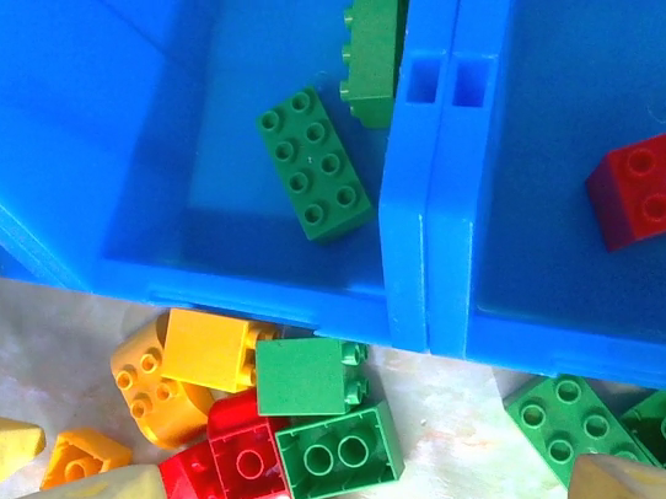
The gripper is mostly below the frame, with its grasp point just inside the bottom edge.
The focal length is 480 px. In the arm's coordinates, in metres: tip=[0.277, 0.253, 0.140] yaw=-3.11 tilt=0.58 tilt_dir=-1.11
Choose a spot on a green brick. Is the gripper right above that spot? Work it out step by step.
Green brick: pixel (331, 202)
Where the gripper would land: (441, 399)
Error right in the picture ~ -0.041 m
Error up in the picture ~ 0.088 m
Picture right, in the arm's axes = (cos(yaw), sin(yaw)) = (cos(-3.11), sin(-3.11)) = (-1.000, -0.032)
Picture up, in the arm's axes = (-sin(yaw), cos(yaw)) = (0.032, -1.000)
Move = error right * picture right + error up * picture up = -0.041 * (-1.000, -0.032) + 0.088 * (0.032, -1.000) = (0.044, -0.087) m
New position = tip + move = (0.277, 0.253) + (0.044, -0.087) = (0.321, 0.166) m
Distance to move = sqrt(0.044**2 + (-0.087)**2) = 0.097 m
Lined up (within 0.02 m)? 0.097 >= 0.02, so no
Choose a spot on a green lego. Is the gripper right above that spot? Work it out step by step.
Green lego: pixel (559, 412)
Where the gripper would land: (441, 399)
Error right in the picture ~ 0.047 m
Error up in the picture ~ -0.001 m
Picture right, in the arm's axes = (cos(yaw), sin(yaw)) = (cos(-3.11), sin(-3.11)) = (-1.000, -0.032)
Picture up, in the arm's axes = (-sin(yaw), cos(yaw)) = (0.032, -1.000)
Move = error right * picture right + error up * picture up = 0.047 * (-1.000, -0.032) + (-0.001) * (0.032, -1.000) = (-0.047, -0.001) m
New position = tip + move = (0.277, 0.253) + (-0.047, -0.001) = (0.230, 0.252) m
Distance to move = sqrt((-0.047)**2 + (-0.001)**2) = 0.047 m
Lined up (within 0.02 m)? 0.047 >= 0.02, so no
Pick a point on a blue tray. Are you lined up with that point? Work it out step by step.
Blue tray: pixel (587, 79)
Where the gripper would land: (441, 399)
Error right in the picture ~ 0.069 m
Error up in the picture ~ 0.136 m
Picture right, in the arm's axes = (cos(yaw), sin(yaw)) = (cos(-3.11), sin(-3.11)) = (-1.000, -0.032)
Picture up, in the arm's axes = (-sin(yaw), cos(yaw)) = (0.032, -1.000)
Move = error right * picture right + error up * picture up = 0.069 * (-1.000, -0.032) + 0.136 * (0.032, -1.000) = (-0.065, -0.138) m
New position = tip + move = (0.277, 0.253) + (-0.065, -0.138) = (0.212, 0.115) m
Distance to move = sqrt((-0.065)**2 + (-0.138)**2) = 0.153 m
Lined up (within 0.02 m)? 0.153 >= 0.02, so no
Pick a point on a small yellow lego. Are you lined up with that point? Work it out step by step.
Small yellow lego: pixel (210, 349)
Where the gripper would land: (441, 399)
Error right in the picture ~ -0.095 m
Error up in the picture ~ 0.026 m
Picture right, in the arm's axes = (cos(yaw), sin(yaw)) = (cos(-3.11), sin(-3.11)) = (-1.000, -0.032)
Picture up, in the arm's axes = (-sin(yaw), cos(yaw)) = (0.032, -1.000)
Move = error right * picture right + error up * picture up = -0.095 * (-1.000, -0.032) + 0.026 * (0.032, -1.000) = (0.096, -0.023) m
New position = tip + move = (0.277, 0.253) + (0.096, -0.023) = (0.373, 0.230) m
Distance to move = sqrt(0.096**2 + (-0.023)**2) = 0.099 m
Lined up (within 0.02 m)? 0.099 >= 0.02, so no
